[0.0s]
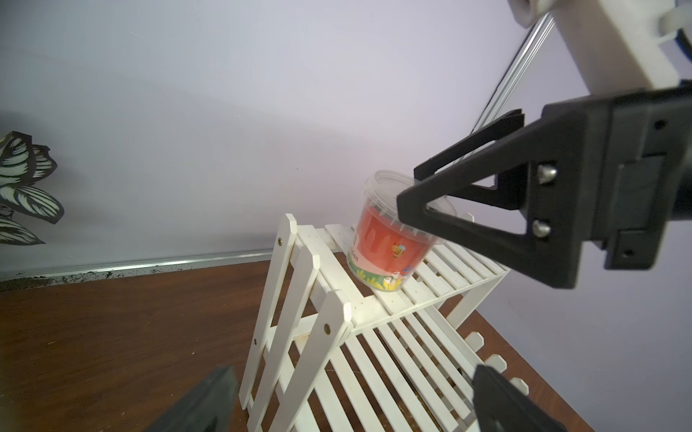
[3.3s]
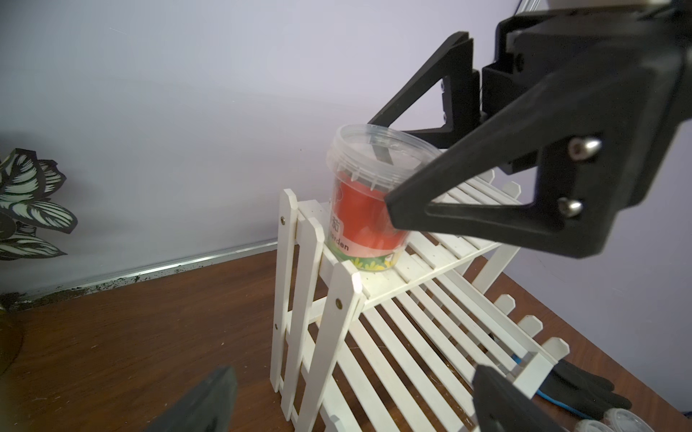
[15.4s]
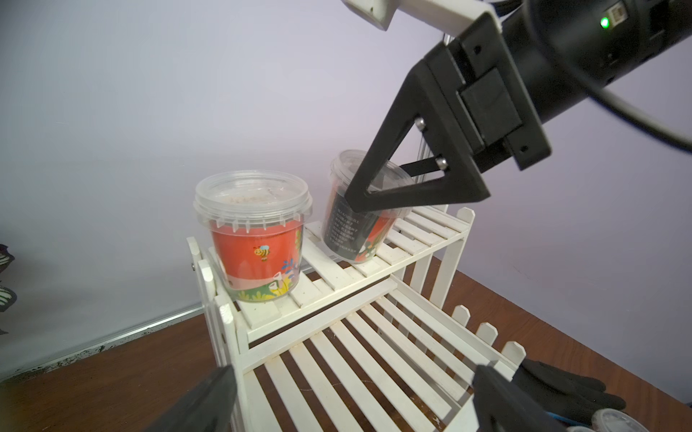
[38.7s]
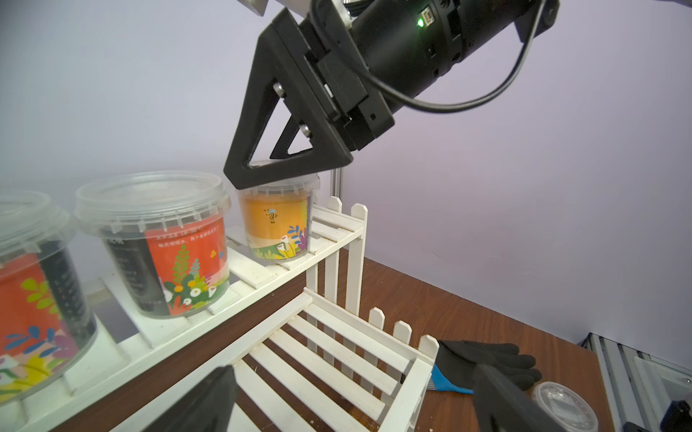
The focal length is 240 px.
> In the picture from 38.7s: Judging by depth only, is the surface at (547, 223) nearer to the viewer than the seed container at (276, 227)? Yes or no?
No.
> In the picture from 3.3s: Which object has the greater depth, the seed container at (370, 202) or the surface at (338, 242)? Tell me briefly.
That's the surface at (338, 242).
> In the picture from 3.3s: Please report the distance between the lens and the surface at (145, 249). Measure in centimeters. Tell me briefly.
Approximately 46.6 cm.
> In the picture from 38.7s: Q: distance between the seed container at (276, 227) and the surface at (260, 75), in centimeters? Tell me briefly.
About 9.3 cm, straight-line.
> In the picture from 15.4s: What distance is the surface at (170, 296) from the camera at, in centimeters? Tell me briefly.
That's 51.8 cm.
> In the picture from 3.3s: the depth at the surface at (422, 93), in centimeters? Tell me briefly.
Maybe 15.3 cm.
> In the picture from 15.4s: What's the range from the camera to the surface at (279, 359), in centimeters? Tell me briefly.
It's 29.5 cm away.
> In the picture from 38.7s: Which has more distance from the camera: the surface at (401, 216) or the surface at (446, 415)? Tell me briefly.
the surface at (401, 216)
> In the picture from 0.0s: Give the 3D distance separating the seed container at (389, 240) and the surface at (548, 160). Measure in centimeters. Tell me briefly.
Roughly 8.2 cm in a straight line.
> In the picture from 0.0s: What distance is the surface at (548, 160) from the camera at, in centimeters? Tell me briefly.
The depth is 9.0 cm.
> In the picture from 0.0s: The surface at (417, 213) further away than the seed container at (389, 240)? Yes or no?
No.
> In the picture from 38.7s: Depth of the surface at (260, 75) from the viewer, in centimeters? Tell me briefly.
I'd estimate 12.3 cm.
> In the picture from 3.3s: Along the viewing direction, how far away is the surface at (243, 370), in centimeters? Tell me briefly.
I'd say 35.3 cm.
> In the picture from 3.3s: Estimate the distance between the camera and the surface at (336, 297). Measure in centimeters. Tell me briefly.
I'd say 14.2 cm.
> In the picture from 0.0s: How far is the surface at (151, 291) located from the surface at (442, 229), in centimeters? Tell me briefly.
It's about 48.0 cm.
